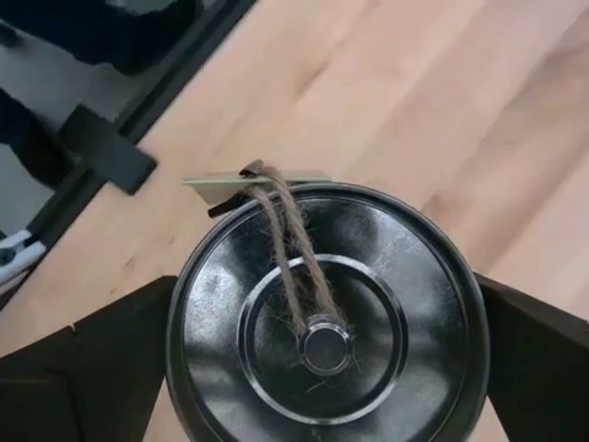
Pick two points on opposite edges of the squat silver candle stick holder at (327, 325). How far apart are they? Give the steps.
Actual size: about 7.1 cm
Edge pixels: (172, 302), (482, 302)
Size in pixels = 482 - 172 = 310 px
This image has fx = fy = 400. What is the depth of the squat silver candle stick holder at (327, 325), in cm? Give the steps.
Depth = focal length * actual size / size in pixels = 400 * 7.1 / 310 = 9.2 cm
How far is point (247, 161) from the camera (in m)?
0.232
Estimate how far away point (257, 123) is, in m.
0.233
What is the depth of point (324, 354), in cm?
8.9
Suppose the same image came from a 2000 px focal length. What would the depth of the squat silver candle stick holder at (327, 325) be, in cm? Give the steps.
Depth = focal length * actual size / size in pixels = 2000 * 7.1 / 310 = 45.8 cm
